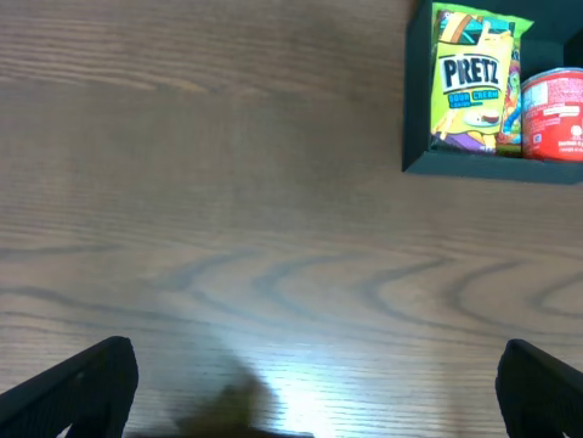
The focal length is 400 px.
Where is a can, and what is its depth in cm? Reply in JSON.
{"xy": [558, 99], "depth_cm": 40.3}
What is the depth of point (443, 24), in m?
0.399
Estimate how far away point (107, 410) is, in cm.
8.5
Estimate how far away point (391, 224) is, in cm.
44.9
